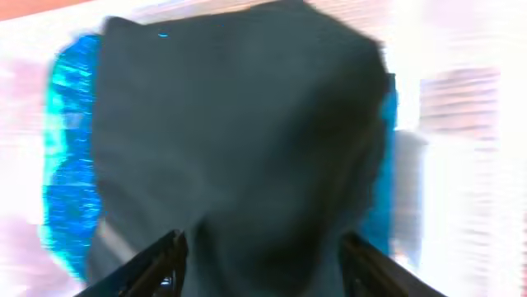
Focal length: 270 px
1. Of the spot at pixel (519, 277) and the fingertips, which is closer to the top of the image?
The fingertips
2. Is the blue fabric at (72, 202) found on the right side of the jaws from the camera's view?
No
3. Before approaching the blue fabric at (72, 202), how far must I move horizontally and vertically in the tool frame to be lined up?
Left by 154 mm; down by 58 mm
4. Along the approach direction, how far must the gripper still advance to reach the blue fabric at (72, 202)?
103 mm
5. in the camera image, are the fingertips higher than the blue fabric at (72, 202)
No
